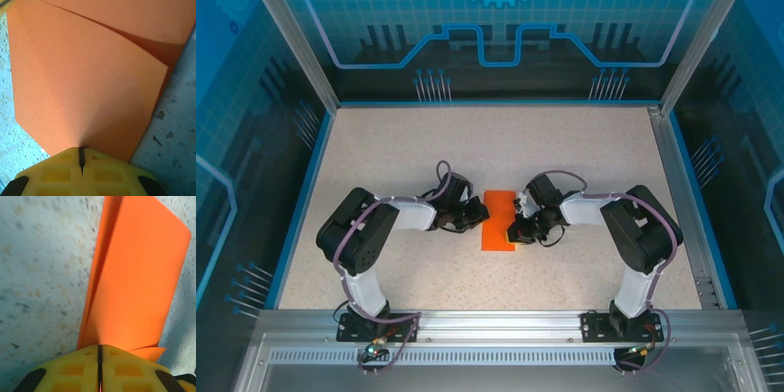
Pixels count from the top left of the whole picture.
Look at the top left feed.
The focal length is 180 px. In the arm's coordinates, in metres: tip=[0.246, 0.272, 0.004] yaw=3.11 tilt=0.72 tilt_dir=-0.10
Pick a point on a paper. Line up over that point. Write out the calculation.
Paper: at (84, 86)
Going straight down, the gripper lands at: (84, 155)
Offset right in the picture ≈ 0.001 m
Offset up in the picture ≈ 0.041 m
Picture right, in the arm's axes = (cos(yaw), sin(yaw)) = (cos(3.11), sin(3.11)) = (-1.000, 0.032)
Picture up, in the arm's axes = (-sin(yaw), cos(yaw)) = (-0.032, -1.000)
Move = offset right * picture right + offset up * picture up = 0.001 * (-1.000, 0.032) + 0.041 * (-0.032, -1.000) = (-0.002, -0.041) m
Target = tip + move = (0.246, 0.272) + (-0.002, -0.041) = (0.244, 0.231) m
Length of the move = sqrt((-0.002)^2 + (-0.041)^2) = 0.041 m
Lined up before moving (within 0.02 m)? 0.041 >= 0.02, so no
